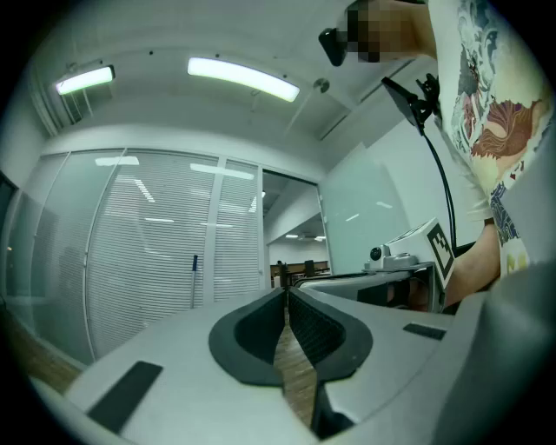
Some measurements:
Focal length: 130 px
From the camera, how far is the surface at 374,189? Measure in inches. Answer: 44.8 inches
Check which of the surface at 168,232 and the surface at 229,129 is farther from the camera. Answer: The surface at 229,129
What's the camera's distance to the surface at 207,239? Measure in inches. Answer: 41.2 inches
Estimate how far from the lens the surface at 180,169 is. Measure in inches. Answer: 44.3 inches
Say how far the surface at 180,169 is from the surface at 175,220. Measure in inches. Answer: 22.3 inches
i need the depth for the surface at 247,275
Measure in inches. Answer: 43.1 inches
Work out how far the surface at 175,220 is from the camera's viewpoint. Measure in inches. Answer: 38.6 inches
